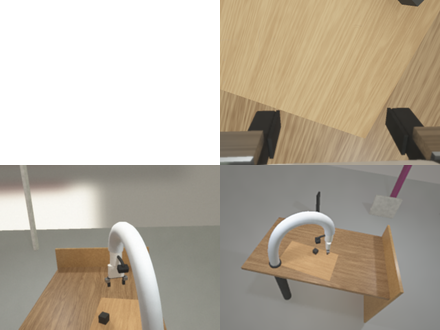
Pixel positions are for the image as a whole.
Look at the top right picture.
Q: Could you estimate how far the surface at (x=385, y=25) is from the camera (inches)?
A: About 9 in.
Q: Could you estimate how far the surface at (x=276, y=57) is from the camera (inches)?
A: About 9 in.
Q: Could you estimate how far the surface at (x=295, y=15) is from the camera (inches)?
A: About 9 in.
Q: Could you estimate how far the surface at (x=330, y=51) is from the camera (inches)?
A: About 10 in.
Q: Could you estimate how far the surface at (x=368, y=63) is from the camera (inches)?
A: About 10 in.
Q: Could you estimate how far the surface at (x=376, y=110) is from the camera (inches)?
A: About 11 in.
